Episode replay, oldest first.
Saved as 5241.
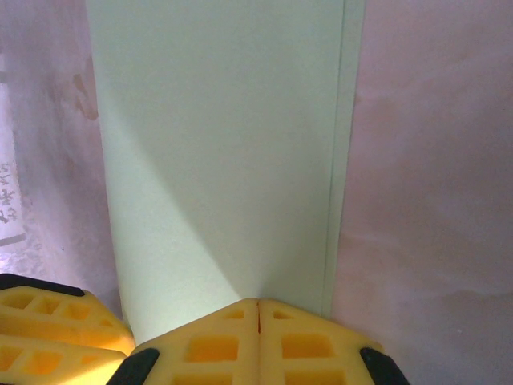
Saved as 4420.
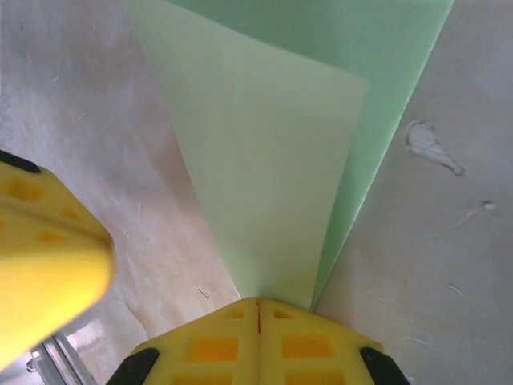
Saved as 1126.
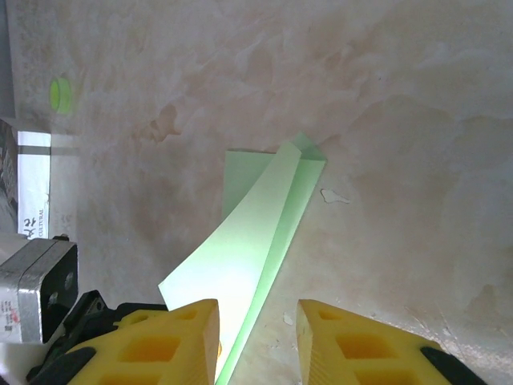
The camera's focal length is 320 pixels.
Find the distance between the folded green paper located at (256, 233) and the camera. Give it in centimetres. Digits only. 19.3
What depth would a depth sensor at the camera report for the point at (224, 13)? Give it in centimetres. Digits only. 20.5
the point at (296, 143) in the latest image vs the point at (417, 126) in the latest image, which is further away point at (296, 143) in the latest image
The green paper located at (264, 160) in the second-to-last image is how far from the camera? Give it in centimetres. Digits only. 8.4
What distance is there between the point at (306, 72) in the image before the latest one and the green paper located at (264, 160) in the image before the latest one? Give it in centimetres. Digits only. 2.5
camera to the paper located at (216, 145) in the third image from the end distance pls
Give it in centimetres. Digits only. 9.0
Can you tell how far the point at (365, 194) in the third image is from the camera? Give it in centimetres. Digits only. 14.9
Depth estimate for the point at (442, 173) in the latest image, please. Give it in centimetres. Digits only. 12.7
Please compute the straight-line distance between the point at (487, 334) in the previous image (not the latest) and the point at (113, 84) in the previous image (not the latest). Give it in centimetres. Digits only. 14.4
